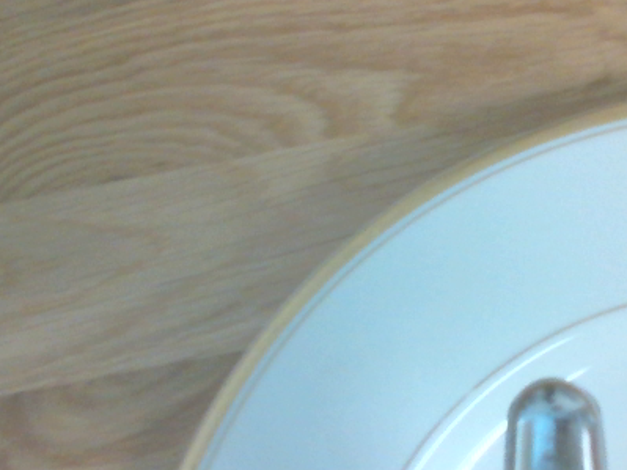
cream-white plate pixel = (313, 425)
